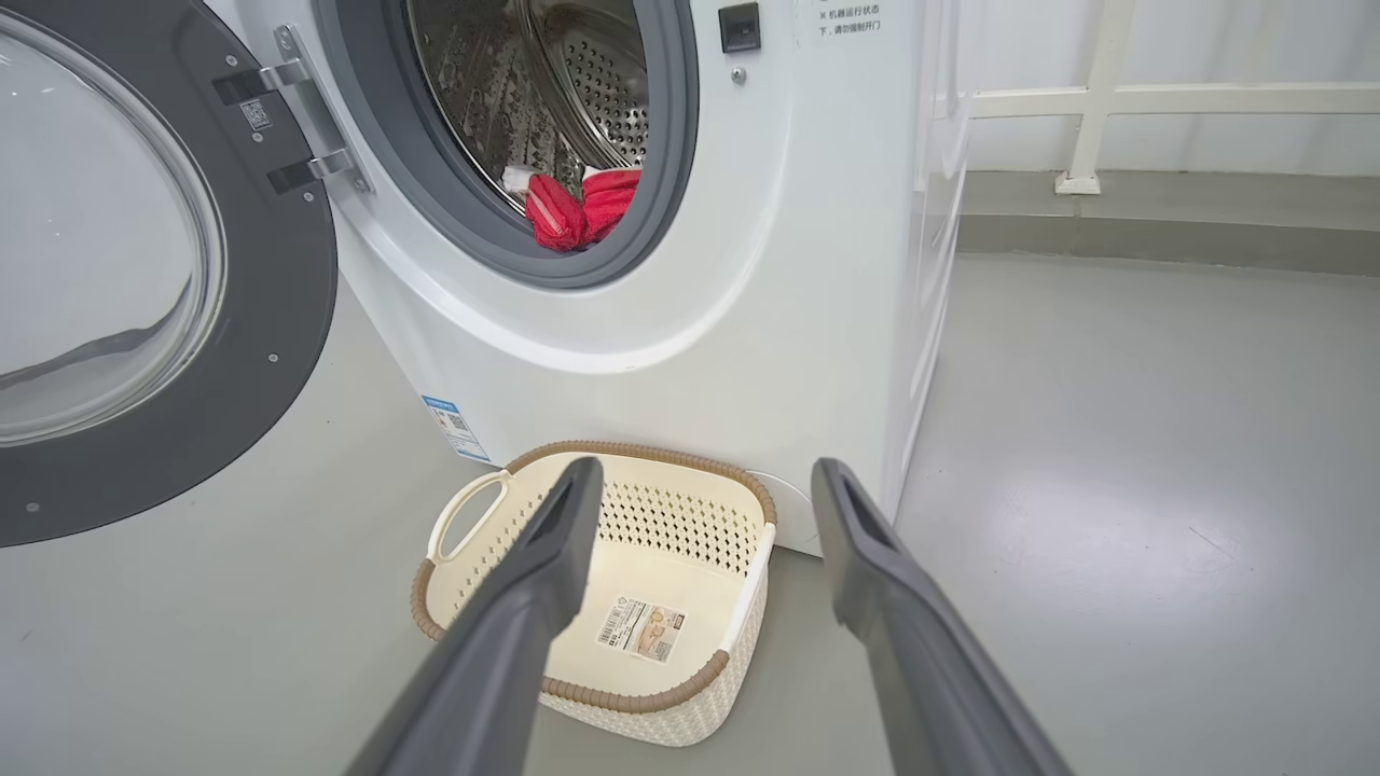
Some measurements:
What is the longest measurement of the warning sticker at pixel [644, 626]? (Unit: meters) A rough figure will do.

approximately 0.07 m

The warning sticker at pixel [644, 626] vs the white railing, which is nearer the lens?

the warning sticker

Please compute the straight-line distance between the white railing at pixel [1094, 100] and the basket at pixel [644, 669]. (Unit: meters) A rough figure will do.

approximately 1.03 m

